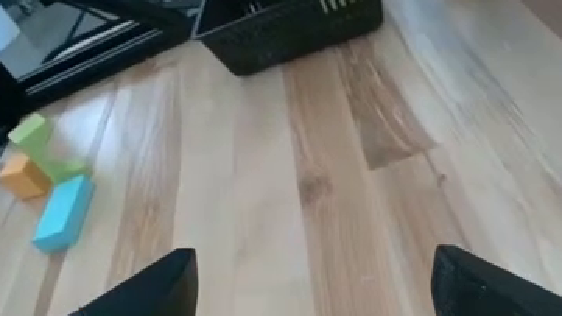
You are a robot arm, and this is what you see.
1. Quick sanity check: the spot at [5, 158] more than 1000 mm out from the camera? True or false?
False.
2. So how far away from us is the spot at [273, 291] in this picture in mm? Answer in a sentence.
The camera is 255 mm from the spot at [273, 291].
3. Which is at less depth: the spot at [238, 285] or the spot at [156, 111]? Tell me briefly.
The spot at [238, 285], I think.
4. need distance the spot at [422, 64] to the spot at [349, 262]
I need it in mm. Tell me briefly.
approx 162 mm
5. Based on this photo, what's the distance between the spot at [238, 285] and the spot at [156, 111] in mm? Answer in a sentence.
The distance is about 238 mm.
